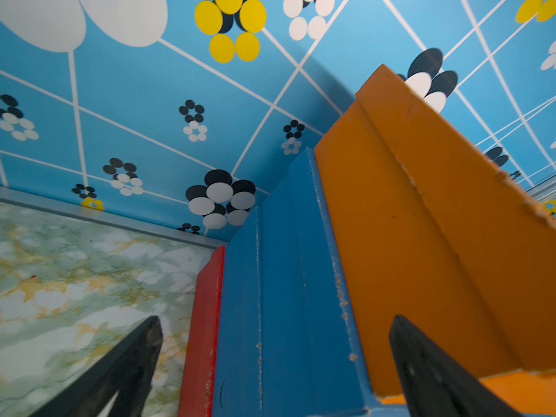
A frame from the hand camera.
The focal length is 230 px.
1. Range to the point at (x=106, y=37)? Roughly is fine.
27 cm
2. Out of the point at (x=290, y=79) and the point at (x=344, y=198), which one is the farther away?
the point at (x=290, y=79)
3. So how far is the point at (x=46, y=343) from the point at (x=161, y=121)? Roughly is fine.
33 cm
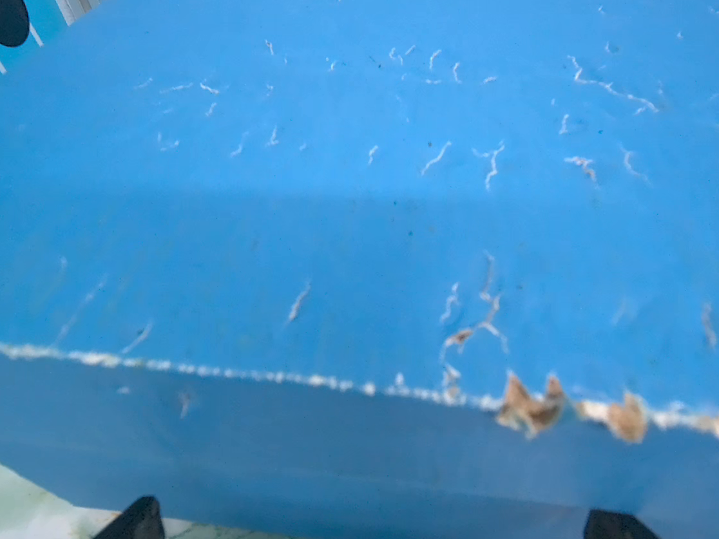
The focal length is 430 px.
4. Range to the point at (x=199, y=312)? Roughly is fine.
7 cm
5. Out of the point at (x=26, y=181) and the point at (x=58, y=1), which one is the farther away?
the point at (x=58, y=1)
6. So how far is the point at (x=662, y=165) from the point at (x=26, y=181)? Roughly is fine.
13 cm
